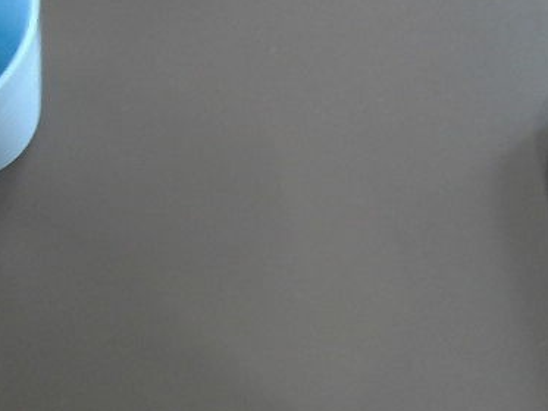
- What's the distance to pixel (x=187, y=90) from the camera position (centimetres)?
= 27.8
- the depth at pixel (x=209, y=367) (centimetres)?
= 25.2
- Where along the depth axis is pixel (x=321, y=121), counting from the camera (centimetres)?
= 28.5
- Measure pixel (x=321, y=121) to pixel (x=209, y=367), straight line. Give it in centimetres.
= 11.0
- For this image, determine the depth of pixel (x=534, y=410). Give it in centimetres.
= 27.2
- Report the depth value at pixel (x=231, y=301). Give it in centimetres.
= 26.0
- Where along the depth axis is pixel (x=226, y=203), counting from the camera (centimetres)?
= 26.9
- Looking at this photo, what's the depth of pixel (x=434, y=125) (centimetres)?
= 29.4
